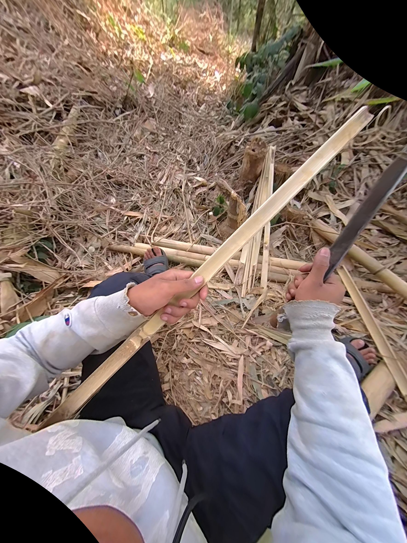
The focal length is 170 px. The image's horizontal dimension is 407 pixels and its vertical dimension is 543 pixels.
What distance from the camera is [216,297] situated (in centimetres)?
81.3

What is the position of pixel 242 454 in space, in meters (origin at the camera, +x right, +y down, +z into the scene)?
(0.065, 0.301, 0.284)

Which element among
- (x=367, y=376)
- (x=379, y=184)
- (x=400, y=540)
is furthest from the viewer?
(x=367, y=376)

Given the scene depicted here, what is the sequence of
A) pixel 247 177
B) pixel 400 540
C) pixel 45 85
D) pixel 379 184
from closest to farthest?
pixel 400 540 < pixel 379 184 < pixel 247 177 < pixel 45 85

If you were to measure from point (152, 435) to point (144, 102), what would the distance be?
9.417ft

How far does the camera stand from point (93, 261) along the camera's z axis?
2.889ft

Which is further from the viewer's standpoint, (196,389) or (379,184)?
(196,389)

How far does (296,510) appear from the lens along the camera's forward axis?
20.2 cm

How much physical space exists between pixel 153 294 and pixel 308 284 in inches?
9.26

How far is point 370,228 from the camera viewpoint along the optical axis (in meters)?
0.942

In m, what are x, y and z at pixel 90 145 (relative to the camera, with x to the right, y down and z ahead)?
(-1.021, -1.144, 1.564)

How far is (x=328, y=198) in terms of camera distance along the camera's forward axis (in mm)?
1000

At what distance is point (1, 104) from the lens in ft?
4.459

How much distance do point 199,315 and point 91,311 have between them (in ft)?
1.738

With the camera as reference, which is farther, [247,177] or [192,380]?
[247,177]

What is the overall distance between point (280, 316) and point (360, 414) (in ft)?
0.483

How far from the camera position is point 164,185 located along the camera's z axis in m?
1.304

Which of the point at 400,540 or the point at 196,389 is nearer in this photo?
the point at 400,540

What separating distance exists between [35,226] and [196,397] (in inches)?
38.30

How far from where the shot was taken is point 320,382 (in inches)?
9.10

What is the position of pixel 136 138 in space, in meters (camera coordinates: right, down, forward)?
(-0.677, -1.356, 1.755)

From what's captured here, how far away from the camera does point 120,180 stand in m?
1.292

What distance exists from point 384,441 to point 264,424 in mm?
543
